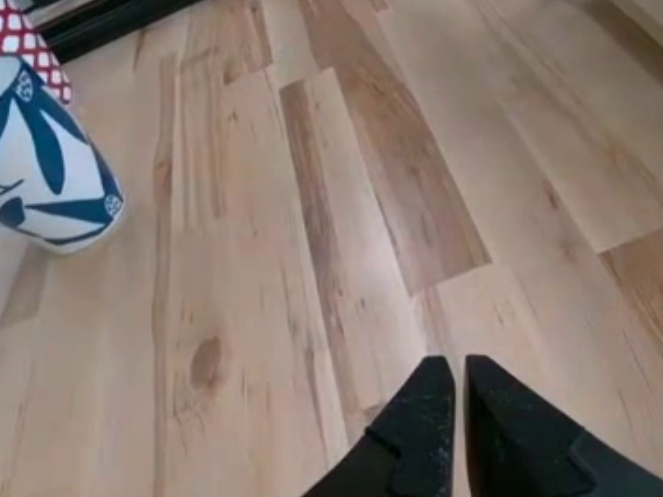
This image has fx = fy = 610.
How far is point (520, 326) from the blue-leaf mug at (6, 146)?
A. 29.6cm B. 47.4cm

A

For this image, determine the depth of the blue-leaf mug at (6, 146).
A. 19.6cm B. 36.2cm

B

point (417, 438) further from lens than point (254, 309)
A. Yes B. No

B

